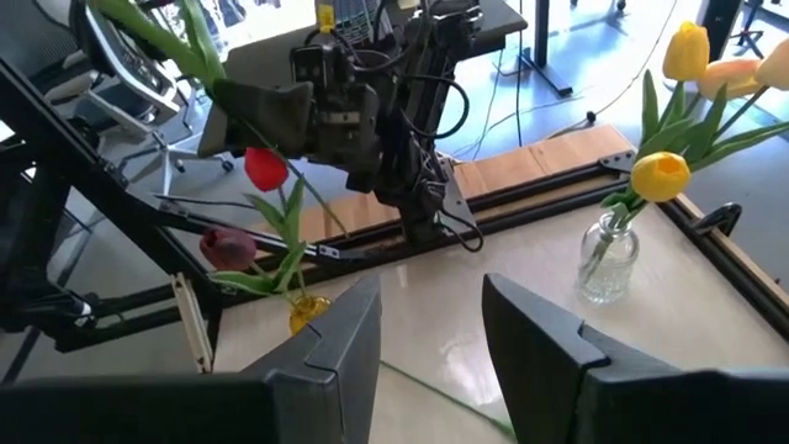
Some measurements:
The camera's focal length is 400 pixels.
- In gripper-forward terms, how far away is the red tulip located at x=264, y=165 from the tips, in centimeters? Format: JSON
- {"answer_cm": 28.2}
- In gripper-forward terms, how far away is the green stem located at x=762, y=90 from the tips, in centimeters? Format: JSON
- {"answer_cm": 23.4}
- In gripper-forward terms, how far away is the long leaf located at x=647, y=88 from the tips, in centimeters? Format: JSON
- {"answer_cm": 31.5}
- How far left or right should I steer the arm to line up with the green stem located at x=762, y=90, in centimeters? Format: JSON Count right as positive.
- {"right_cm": 27.3}
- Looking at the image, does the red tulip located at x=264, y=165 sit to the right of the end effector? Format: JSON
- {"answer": false}
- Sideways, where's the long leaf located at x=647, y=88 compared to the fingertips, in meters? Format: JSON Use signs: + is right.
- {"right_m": 0.230}
